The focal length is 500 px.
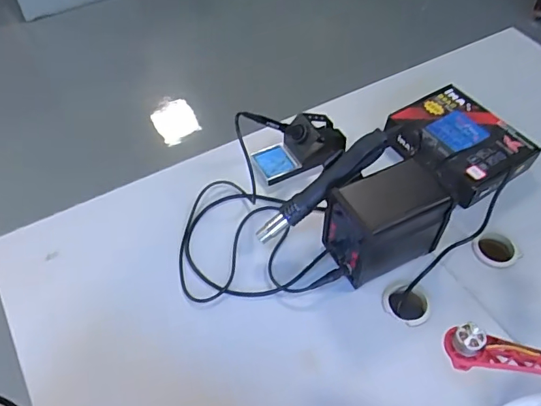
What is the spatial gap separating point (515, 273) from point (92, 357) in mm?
621

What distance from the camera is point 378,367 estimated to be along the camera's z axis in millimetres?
650

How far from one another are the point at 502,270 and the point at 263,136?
45.3cm

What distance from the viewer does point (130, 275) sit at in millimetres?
754

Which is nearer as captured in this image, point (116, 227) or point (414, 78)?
point (116, 227)

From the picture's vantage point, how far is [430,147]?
81.1 centimetres

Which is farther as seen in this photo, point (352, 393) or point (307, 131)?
point (307, 131)

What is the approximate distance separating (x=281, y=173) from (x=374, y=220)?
9.90 inches

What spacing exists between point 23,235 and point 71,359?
0.244 m

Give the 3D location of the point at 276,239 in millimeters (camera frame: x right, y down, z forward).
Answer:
(9, 56, 769)

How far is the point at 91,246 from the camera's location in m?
0.790

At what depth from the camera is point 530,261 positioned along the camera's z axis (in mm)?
758

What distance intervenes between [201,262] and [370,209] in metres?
0.272

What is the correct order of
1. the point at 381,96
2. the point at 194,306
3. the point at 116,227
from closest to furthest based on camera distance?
1. the point at 194,306
2. the point at 116,227
3. the point at 381,96

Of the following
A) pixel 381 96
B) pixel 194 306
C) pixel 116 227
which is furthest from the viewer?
pixel 381 96

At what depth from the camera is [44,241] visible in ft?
2.571

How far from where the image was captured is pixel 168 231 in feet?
2.605

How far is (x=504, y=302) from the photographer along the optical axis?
72.5cm

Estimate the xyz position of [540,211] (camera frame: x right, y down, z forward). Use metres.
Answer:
(0.444, 0.013, 0.816)

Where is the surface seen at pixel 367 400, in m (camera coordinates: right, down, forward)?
(0.124, 0.252, 0.633)

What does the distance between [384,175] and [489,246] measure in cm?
22.5

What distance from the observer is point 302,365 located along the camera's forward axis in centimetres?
65.7

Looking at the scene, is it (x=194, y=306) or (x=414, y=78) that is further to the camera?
(x=414, y=78)
